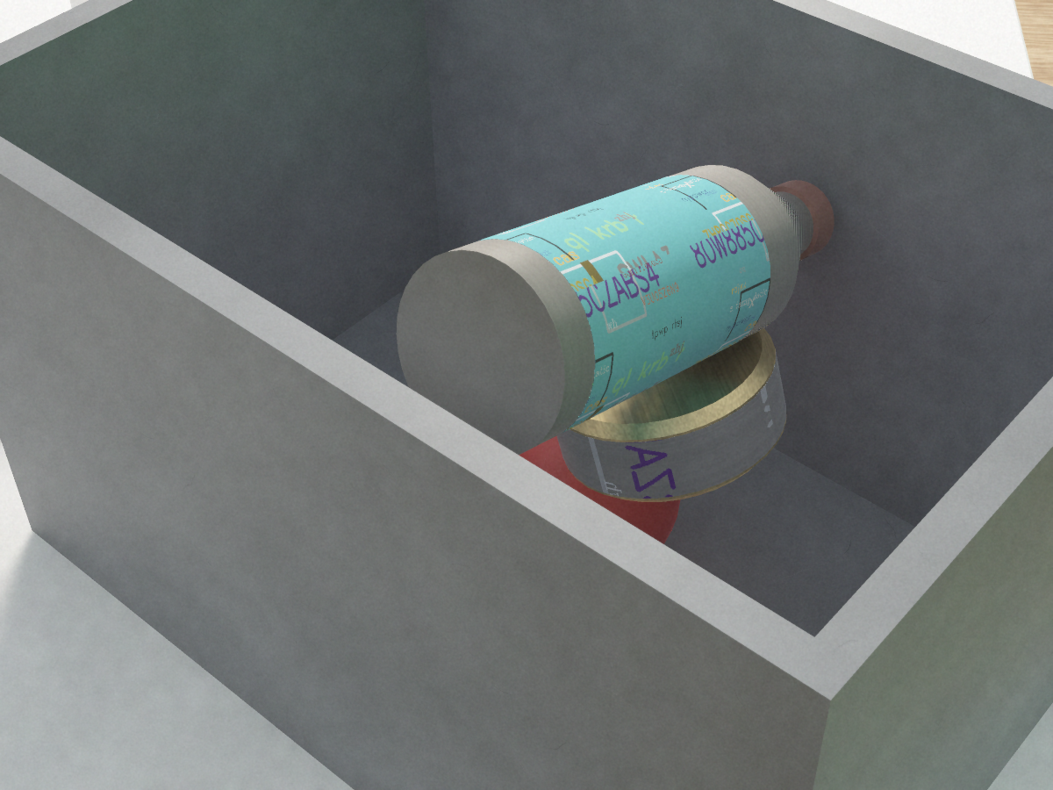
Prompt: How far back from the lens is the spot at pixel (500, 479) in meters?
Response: About 0.40 metres from the camera.

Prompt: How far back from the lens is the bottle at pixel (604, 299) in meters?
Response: About 0.46 metres from the camera.

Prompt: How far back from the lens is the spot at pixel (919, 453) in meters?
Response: About 0.65 metres from the camera.

